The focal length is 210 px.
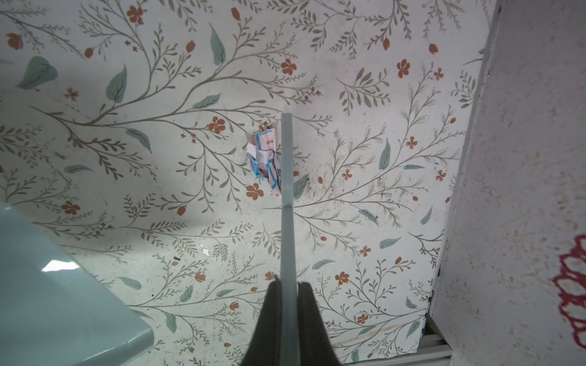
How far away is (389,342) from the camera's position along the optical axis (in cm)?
31.6

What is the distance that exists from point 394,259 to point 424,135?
15.7 cm

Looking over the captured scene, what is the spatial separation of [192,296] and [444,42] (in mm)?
398

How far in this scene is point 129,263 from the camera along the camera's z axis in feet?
0.738

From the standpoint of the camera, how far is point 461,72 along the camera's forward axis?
0.237 m

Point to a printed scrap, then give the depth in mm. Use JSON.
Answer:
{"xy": [265, 159], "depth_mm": 223}

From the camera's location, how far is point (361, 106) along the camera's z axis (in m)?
0.228

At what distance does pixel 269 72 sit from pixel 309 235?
0.579ft

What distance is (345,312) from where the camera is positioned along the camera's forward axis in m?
0.289

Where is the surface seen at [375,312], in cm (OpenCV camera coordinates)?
(12.3, 18.2, 29.8)

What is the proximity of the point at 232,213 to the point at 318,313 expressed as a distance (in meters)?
0.175

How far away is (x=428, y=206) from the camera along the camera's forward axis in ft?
0.891

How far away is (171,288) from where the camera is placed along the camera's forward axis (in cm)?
23.9

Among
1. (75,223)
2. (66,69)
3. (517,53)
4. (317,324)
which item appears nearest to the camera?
(317,324)

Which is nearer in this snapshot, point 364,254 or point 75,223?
point 75,223

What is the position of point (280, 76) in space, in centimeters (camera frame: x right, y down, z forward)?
(-1.1, -9.7, 20.8)

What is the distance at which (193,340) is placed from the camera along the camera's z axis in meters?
0.259

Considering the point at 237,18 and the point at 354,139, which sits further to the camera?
the point at 354,139

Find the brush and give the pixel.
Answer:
(287, 222)
